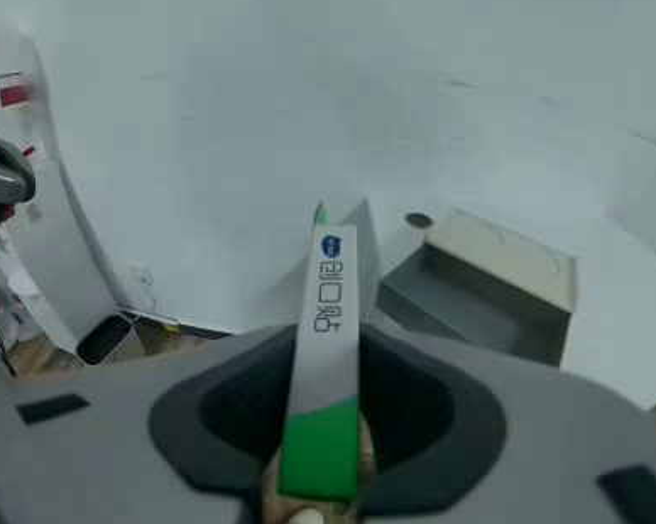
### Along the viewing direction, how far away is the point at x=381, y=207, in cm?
The picture puts the point at x=381, y=207 at a depth of 55.3 cm.

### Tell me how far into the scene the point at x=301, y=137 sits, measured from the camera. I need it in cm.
The point at x=301, y=137 appears at a camera distance of 51.1 cm.

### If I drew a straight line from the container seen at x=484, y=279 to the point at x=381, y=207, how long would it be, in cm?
The Euclidean distance from the container seen at x=484, y=279 to the point at x=381, y=207 measures 30.0 cm.

